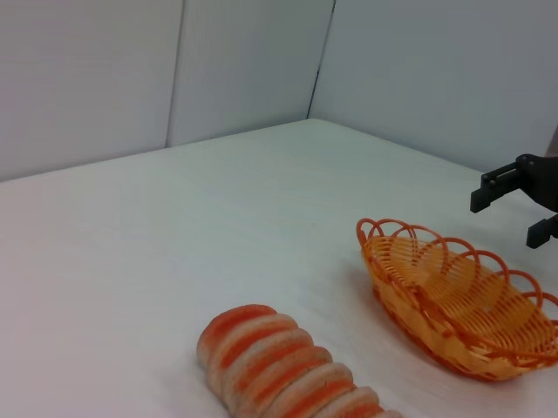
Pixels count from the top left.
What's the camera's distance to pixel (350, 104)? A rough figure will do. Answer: about 87 cm
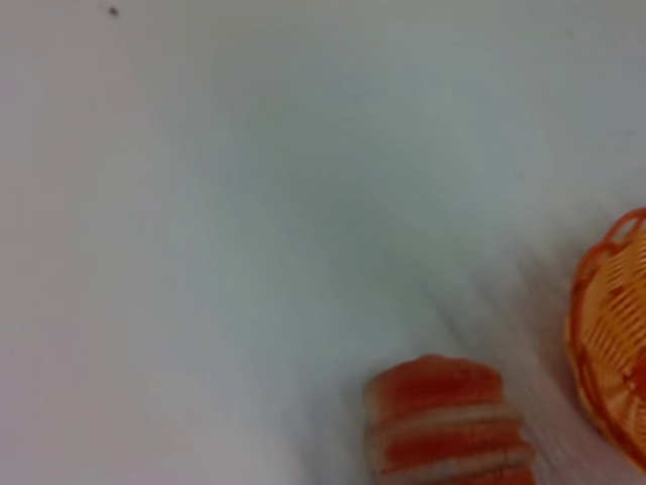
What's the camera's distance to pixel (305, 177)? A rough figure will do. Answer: about 28 cm
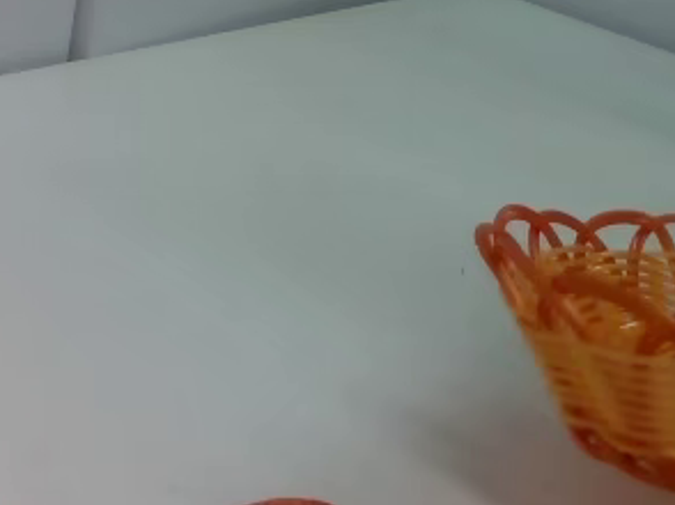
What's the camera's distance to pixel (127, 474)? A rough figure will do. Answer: about 34 cm
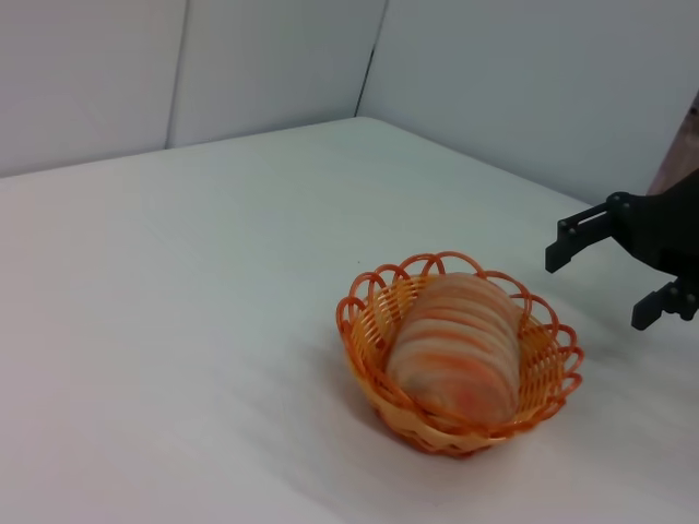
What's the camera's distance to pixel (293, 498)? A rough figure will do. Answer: about 27 cm
